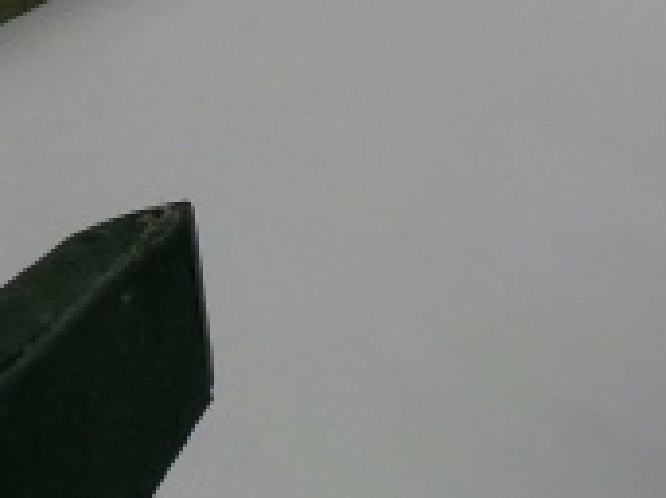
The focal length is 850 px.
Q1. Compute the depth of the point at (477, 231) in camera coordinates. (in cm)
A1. 30.7 cm

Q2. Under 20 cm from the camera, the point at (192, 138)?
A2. No

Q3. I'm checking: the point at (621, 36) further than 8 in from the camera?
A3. Yes

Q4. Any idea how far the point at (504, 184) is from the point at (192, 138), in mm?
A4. 139 mm

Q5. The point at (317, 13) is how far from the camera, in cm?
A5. 43.4 cm

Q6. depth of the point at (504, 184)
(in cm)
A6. 32.0 cm

